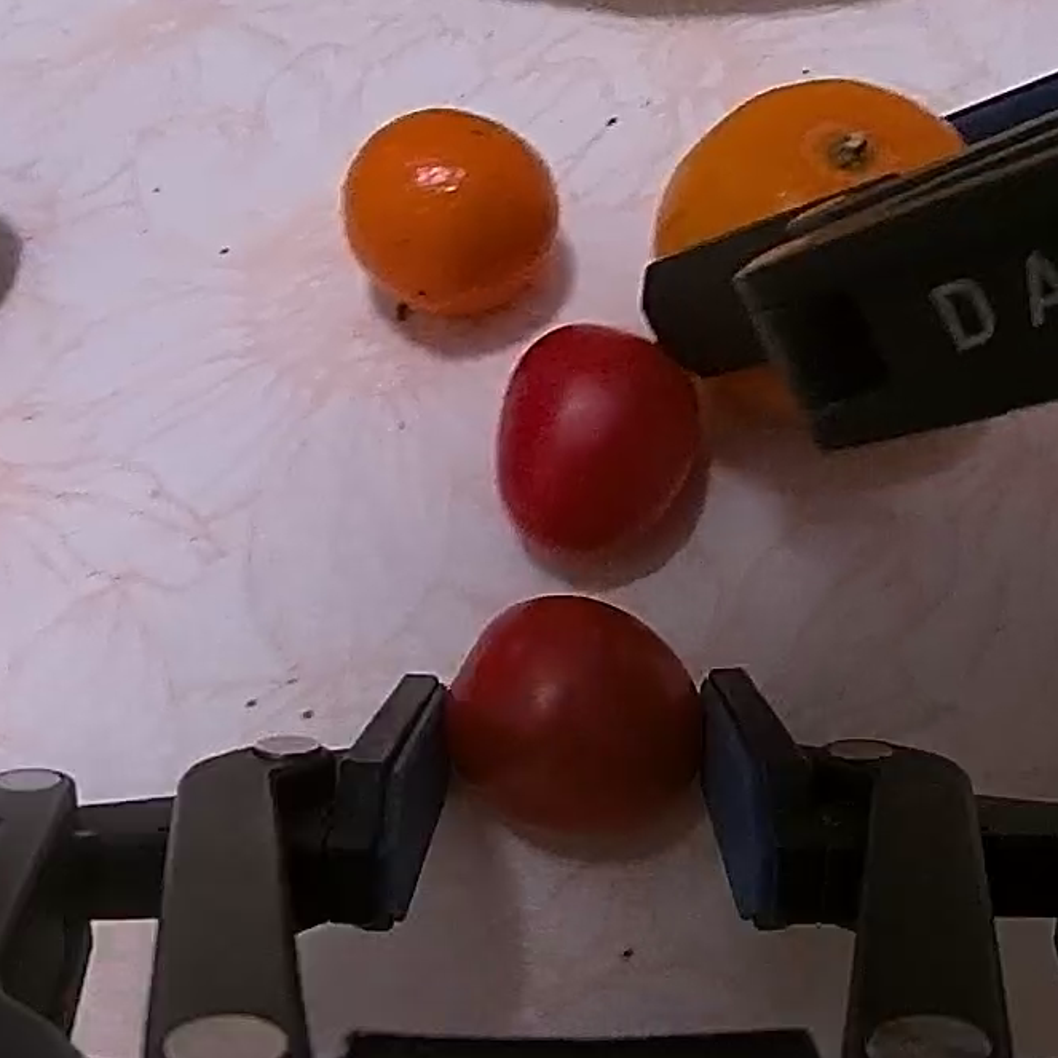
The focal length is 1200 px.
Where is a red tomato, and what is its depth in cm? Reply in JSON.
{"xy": [572, 709], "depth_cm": 13.8}
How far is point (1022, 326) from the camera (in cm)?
9.4
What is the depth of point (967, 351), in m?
0.10
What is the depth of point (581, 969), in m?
0.15
